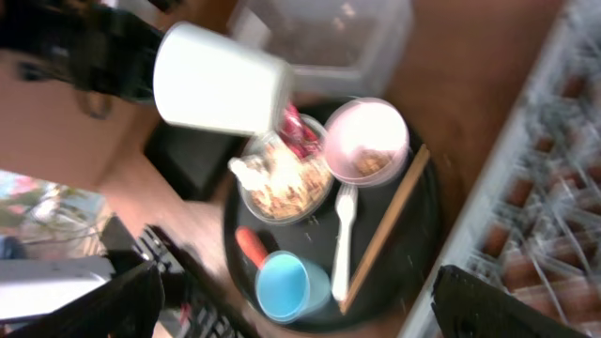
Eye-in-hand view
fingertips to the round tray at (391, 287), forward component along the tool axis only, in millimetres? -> About 215 mm along the axis.
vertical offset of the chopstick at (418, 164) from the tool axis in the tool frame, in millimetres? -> You'd move 93 mm down.
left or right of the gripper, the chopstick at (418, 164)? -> Looks like right.
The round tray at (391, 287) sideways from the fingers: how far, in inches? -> 4.6 in to the right or so.
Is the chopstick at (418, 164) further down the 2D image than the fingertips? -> No.
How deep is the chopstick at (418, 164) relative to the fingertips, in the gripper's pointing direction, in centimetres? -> Still 30.1 cm.
